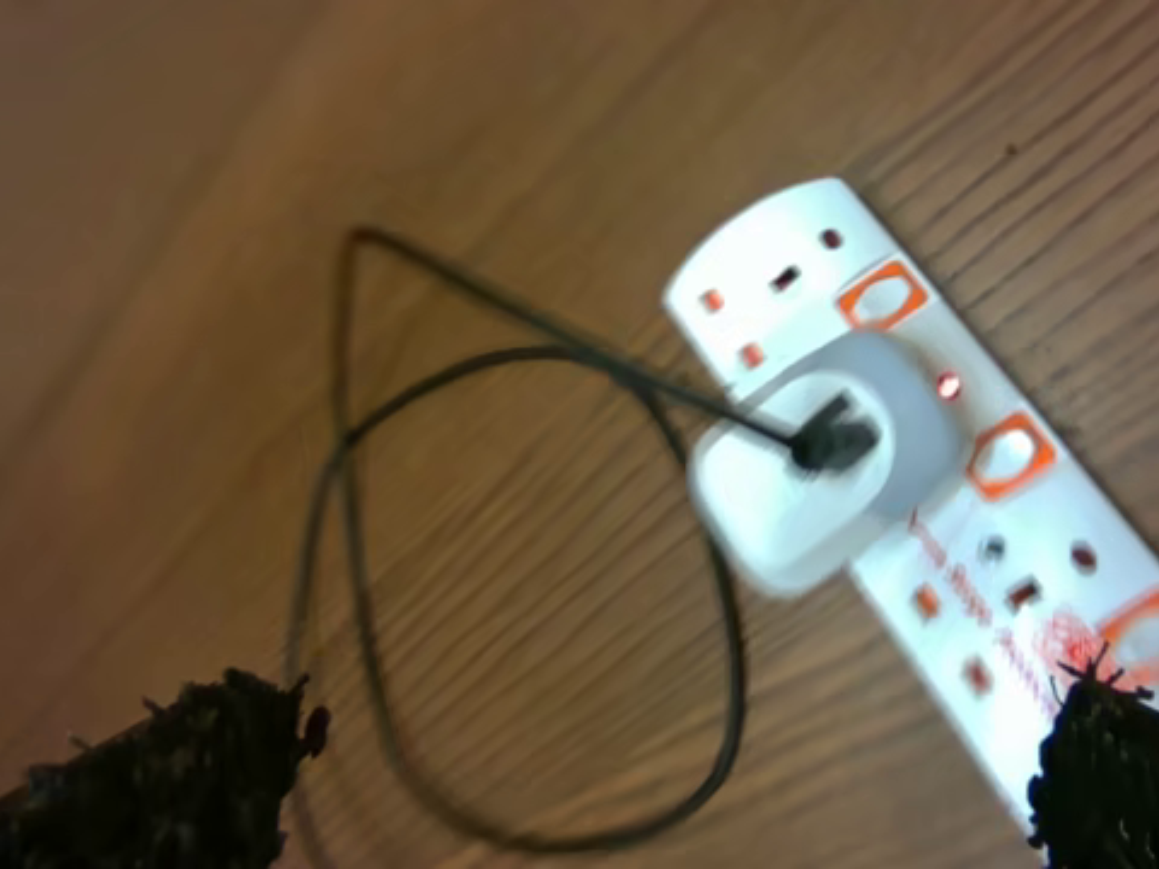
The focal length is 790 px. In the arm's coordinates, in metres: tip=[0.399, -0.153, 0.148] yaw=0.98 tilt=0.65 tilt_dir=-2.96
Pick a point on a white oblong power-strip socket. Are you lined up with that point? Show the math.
White oblong power-strip socket: at (1015, 580)
Where the gripper would land if lowered straight down: (909, 569)
Gap right in the picture ≈ 0.027 m
Gap up in the picture ≈ -0.001 m
Picture right, in the arm's axes = (cos(yaw), sin(yaw)) = (cos(0.98), sin(0.98)) = (0.557, 0.830)
Picture up, in the arm's axes = (-sin(yaw), cos(yaw)) = (-0.830, 0.557)
Move = gap right × picture right + gap up × picture up = 0.027 × (0.557, 0.830) + (-0.001) × (-0.830, 0.557) = (0.016, 0.022) m
New position = tip + move = (0.399, -0.153) + (0.016, 0.022) = (0.415, -0.131) m
Length of the move = √(0.016² + 0.022²) = 0.027 m
Lined up (within 0.02 m)? 0.027 ≥ 0.02, so no
